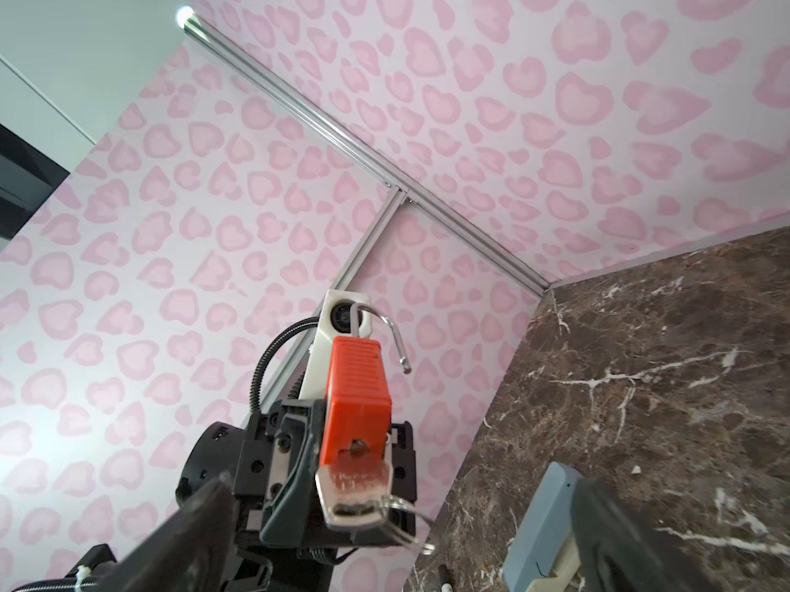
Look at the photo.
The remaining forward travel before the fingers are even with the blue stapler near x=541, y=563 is 16.4 cm.
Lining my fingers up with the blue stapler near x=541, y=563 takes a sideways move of 15.5 cm right.
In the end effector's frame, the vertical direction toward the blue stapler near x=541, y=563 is down.
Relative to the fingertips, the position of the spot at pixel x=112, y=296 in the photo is higher.
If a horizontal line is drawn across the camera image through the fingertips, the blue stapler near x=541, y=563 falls below it.
